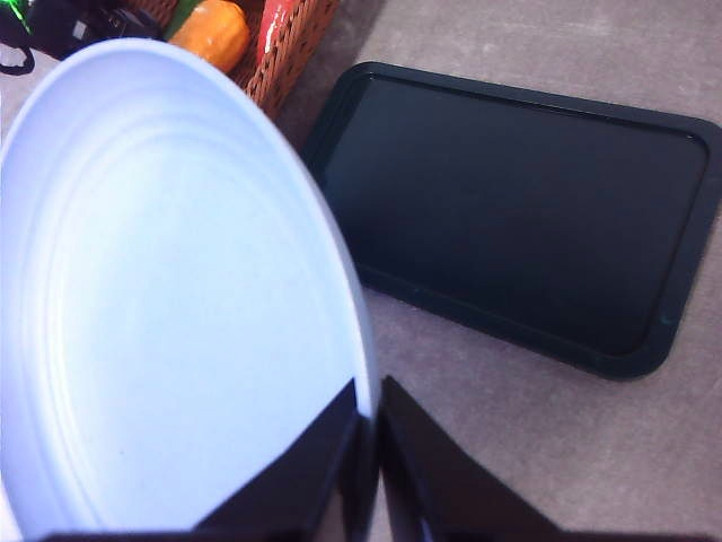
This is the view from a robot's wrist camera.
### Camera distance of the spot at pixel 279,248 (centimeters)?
Looks like 14 cm.

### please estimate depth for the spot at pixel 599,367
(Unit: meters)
Estimated at 0.27 m.

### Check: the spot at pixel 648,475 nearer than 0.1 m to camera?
no

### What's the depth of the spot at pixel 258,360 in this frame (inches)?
Maybe 6 in.

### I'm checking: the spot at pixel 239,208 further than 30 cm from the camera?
no

